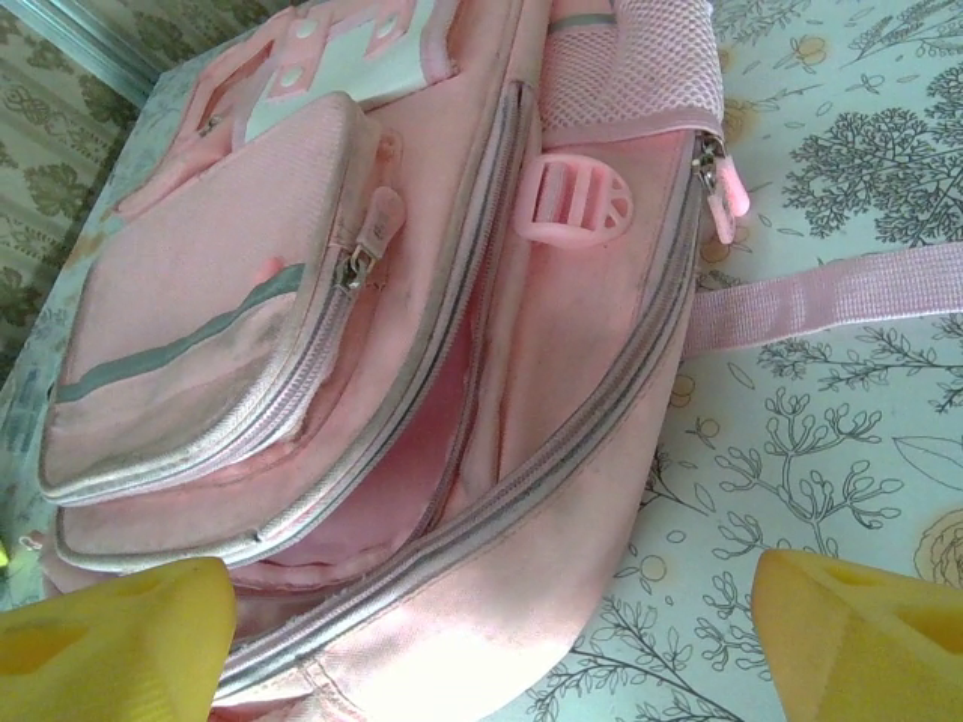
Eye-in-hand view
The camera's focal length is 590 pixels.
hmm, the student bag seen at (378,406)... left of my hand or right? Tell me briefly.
Hmm, left.
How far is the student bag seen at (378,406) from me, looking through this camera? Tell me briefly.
17.1 cm from the camera.
